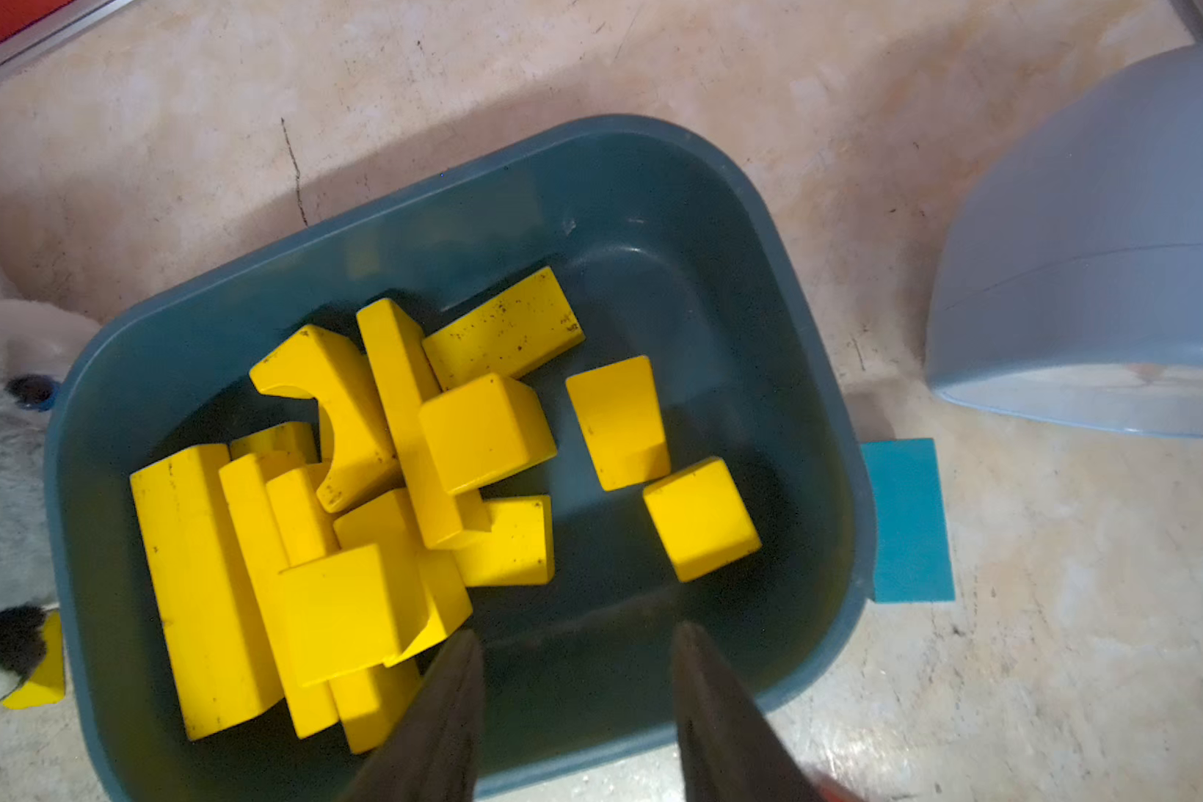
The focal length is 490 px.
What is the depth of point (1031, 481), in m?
0.18
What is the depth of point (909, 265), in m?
0.20
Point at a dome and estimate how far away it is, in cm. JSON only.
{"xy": [1111, 264], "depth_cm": 11.1}
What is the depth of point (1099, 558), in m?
0.18
